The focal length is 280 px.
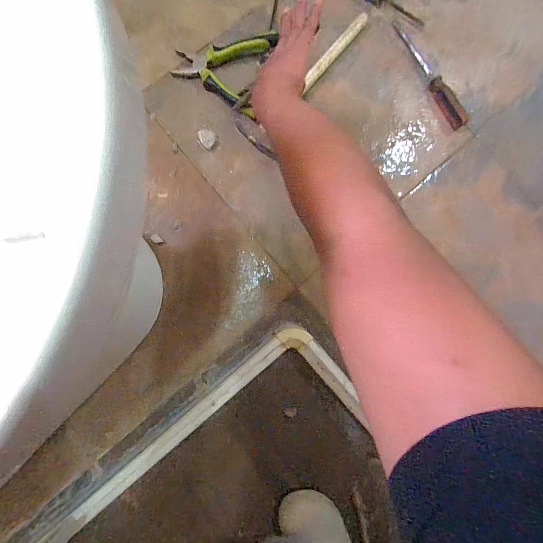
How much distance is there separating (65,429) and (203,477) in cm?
25.0

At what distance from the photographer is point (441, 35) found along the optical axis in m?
0.57

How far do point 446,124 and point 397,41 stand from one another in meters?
0.19

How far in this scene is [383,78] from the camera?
54.6cm

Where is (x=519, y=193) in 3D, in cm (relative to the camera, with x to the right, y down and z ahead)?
(48.4, -15.3, 55.2)

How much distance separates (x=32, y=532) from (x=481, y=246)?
0.95 m

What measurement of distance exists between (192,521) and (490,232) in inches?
29.59

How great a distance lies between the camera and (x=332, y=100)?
0.54 metres

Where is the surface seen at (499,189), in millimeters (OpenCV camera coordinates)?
(441, -159, 548)

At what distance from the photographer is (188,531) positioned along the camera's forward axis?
482mm

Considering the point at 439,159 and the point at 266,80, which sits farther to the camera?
the point at 439,159

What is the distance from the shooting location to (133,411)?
493mm

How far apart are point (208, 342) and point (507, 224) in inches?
24.01

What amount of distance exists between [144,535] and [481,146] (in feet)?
3.24

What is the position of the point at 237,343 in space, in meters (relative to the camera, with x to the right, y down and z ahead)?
(-0.061, 0.128, 0.503)

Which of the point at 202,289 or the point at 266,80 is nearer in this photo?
the point at 266,80

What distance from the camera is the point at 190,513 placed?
0.49 m

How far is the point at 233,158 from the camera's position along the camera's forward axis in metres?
0.52

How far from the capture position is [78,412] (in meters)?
0.48

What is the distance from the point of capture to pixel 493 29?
578 mm
